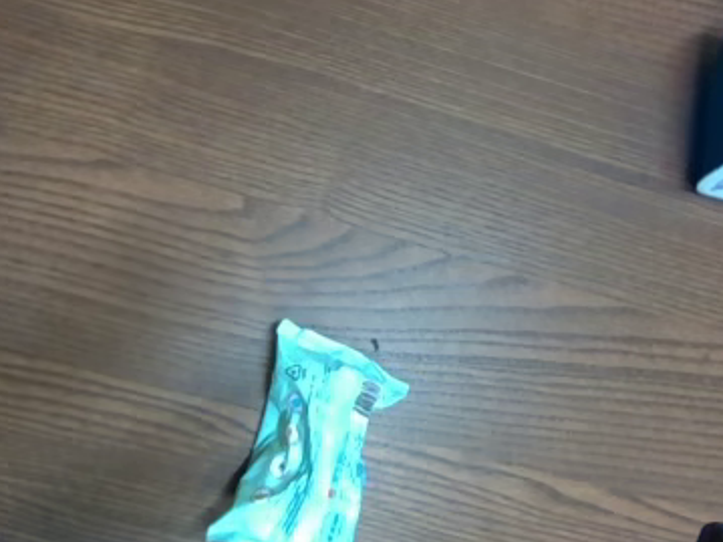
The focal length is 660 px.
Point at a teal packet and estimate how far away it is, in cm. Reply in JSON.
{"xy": [286, 524], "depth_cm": 34.7}
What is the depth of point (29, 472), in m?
0.358
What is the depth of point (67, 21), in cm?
38.2
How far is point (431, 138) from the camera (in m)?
0.417
